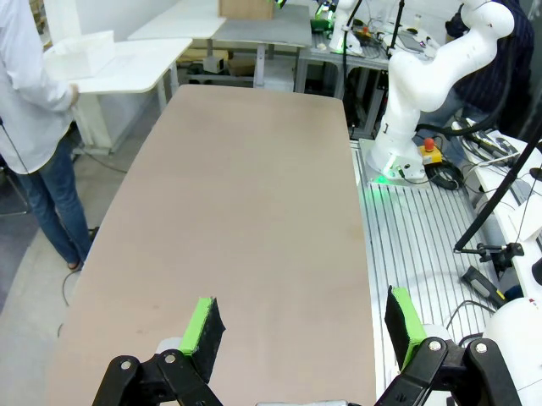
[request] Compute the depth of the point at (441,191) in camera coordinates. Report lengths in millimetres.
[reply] 1005 millimetres
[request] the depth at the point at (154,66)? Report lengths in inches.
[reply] 47.3 inches
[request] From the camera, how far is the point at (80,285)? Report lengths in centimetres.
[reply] 53.6 centimetres
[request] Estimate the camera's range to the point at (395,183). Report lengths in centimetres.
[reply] 99.8 centimetres
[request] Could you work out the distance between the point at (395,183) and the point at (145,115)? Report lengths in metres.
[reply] 2.230 metres
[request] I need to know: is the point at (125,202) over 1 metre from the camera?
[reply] no
